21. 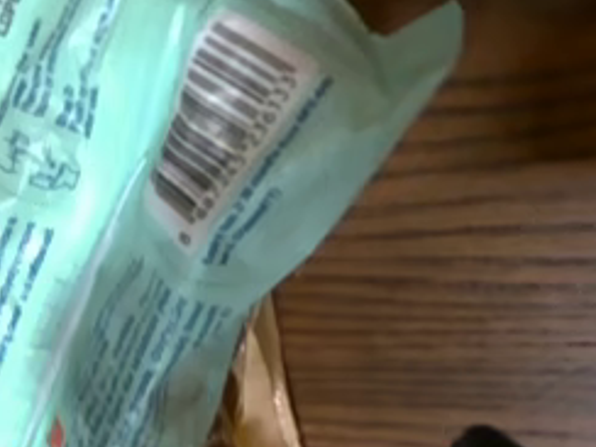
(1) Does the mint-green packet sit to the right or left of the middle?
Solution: left
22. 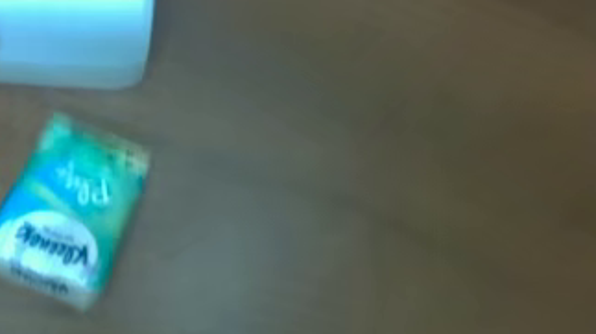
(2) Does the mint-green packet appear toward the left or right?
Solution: left
